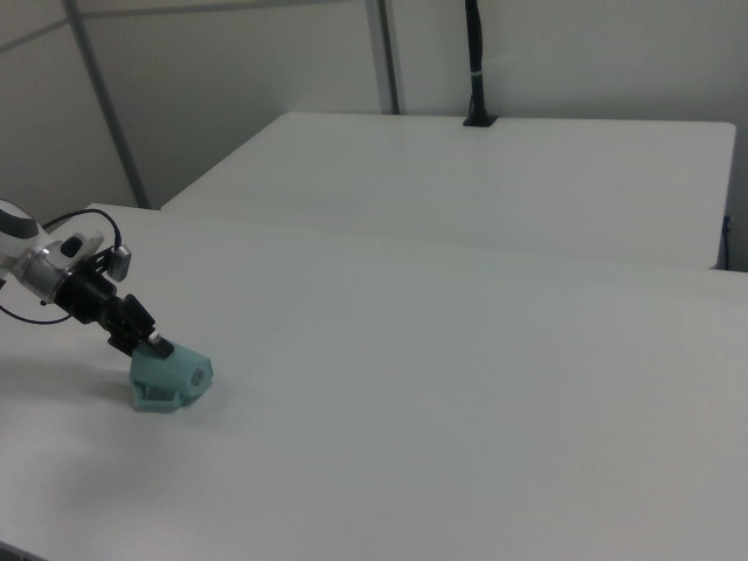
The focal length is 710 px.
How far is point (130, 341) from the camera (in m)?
1.10
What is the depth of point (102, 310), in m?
1.07
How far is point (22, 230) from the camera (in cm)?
98.9
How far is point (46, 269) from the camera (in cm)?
104.7
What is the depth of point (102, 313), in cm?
108.3
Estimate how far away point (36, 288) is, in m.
1.05
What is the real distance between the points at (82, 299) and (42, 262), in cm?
7.9
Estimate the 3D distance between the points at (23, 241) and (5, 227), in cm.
3.3
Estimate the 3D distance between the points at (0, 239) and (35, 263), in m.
0.09
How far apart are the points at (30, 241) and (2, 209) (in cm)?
5.6
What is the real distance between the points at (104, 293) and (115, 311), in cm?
3.2
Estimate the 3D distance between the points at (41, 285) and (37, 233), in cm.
7.8
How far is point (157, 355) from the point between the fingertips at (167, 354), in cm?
1.9
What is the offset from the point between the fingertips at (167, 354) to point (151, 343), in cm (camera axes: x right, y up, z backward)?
-1.9, 2.0, 2.0
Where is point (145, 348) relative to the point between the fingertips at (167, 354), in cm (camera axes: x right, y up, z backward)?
-3.5, 0.9, -0.3
